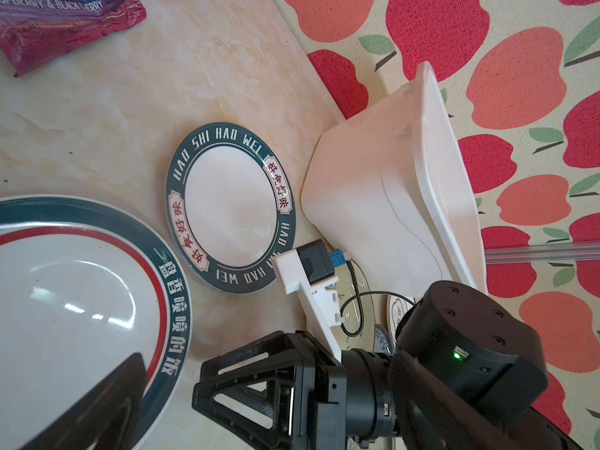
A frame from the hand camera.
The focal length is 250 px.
Quick one: fingertip distance to the lettered plate near (230, 202) in cm? Roughly is fine. Answer in a sentence.
Answer: That's about 21 cm.
